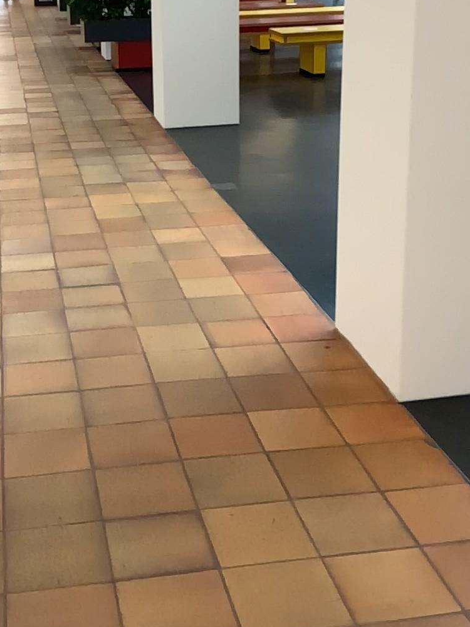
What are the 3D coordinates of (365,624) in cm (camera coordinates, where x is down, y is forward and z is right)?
(67, 230, 28)

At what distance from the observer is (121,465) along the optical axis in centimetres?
291

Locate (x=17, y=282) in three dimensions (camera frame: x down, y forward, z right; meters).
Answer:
(-0.13, 4.28, -0.94)

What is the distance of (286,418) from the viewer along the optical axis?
3.19m

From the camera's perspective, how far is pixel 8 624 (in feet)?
7.46

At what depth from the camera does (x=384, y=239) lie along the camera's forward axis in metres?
3.32

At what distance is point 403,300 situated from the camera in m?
3.18

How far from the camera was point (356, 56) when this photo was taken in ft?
10.7

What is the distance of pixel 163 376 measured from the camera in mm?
3449

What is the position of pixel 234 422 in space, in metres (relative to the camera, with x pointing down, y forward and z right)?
(0.33, 3.15, -0.01)

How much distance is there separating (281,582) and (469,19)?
5.43 feet

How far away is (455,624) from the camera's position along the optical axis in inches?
91.0

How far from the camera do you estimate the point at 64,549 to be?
8.31ft
